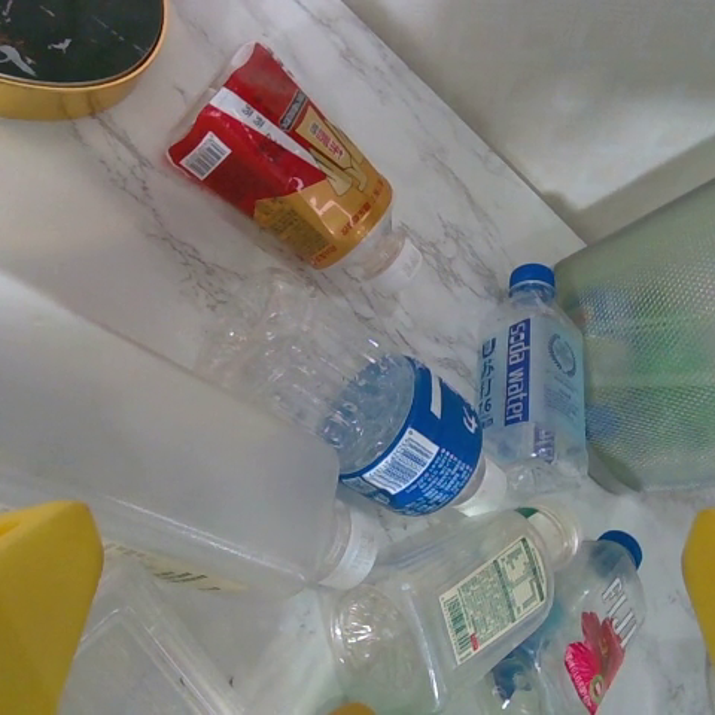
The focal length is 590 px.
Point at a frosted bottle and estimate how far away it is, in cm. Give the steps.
Pixel: (455, 595)
Endpoints: (403, 542), (506, 655)
Apparent size = sqrt((506 - 403)**2 + (655 - 542)**2) = 153 px
Real size ~ 6.1 cm
Distance = focal length * real size / apparent size = 590 * 6.1 / 153 = 23.5 cm
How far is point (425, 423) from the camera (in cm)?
24.2
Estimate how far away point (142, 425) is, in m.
0.166
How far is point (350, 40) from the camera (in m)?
0.412
